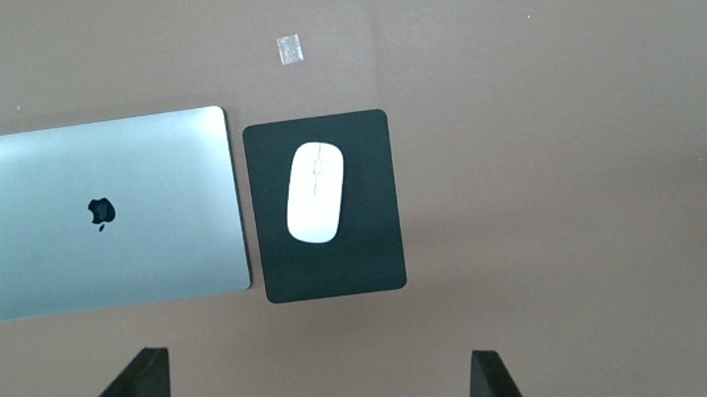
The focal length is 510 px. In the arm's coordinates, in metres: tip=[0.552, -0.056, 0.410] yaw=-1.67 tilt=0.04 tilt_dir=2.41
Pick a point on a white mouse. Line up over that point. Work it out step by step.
White mouse: pixel (315, 183)
Going straight down, the gripper lands at: (353, 181)
Error right in the picture: about -0.041 m
Error up in the picture: about -0.001 m
Picture right, in the arm's axes = (cos(yaw), sin(yaw)) = (cos(-1.67), sin(-1.67)) = (-0.099, -0.995)
Picture up, in the arm's axes = (-sin(yaw), cos(yaw)) = (0.995, -0.099)
Move = error right * picture right + error up * picture up = -0.041 * (-0.099, -0.995) + (-0.001) * (0.995, -0.099) = (0.003, 0.041) m
New position = tip + move = (0.552, -0.056) + (0.003, 0.041) = (0.555, -0.015) m
Distance to move = sqrt(0.003^2 + 0.041^2) = 0.041 m
Lined up already (within 0.02 m)? 0.041 >= 0.02, so no
